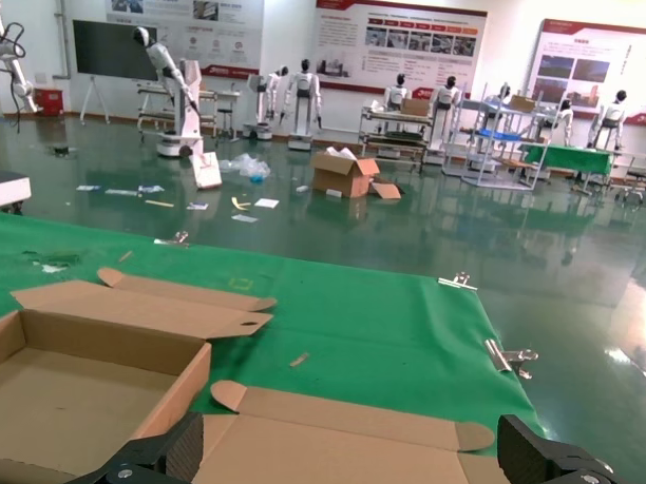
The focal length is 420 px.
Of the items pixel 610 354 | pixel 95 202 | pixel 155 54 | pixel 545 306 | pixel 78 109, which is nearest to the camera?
pixel 610 354

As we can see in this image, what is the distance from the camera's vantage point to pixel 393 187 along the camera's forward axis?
489.6 centimetres

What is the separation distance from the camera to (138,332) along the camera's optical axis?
1.592 feet

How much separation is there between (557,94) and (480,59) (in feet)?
4.361

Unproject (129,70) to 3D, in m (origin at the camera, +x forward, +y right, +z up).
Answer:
(7.004, -3.278, 2.912)

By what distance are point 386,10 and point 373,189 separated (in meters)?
3.714

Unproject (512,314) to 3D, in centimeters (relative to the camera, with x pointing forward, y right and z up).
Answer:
(242.7, 112.3, -43.3)

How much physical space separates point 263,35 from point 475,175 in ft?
13.842

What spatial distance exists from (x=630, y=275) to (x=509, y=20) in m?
4.985

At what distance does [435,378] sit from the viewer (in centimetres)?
53.7

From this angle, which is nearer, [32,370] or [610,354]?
[32,370]

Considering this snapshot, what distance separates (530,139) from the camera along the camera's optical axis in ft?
19.897

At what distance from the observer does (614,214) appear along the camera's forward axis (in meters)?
5.178

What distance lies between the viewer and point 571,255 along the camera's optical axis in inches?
140.34

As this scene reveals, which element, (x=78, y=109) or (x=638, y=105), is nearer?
(x=638, y=105)

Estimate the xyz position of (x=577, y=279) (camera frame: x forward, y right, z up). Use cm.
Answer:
(305.8, 191.2, -28.6)

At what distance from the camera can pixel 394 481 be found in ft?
1.231

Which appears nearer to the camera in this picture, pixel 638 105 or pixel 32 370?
pixel 32 370

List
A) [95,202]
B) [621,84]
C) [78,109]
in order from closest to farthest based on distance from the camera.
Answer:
[95,202], [621,84], [78,109]

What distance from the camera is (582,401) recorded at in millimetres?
1749

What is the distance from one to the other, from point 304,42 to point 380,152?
2262 mm

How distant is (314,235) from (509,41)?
5.457 metres

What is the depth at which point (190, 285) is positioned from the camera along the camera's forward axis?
722 mm
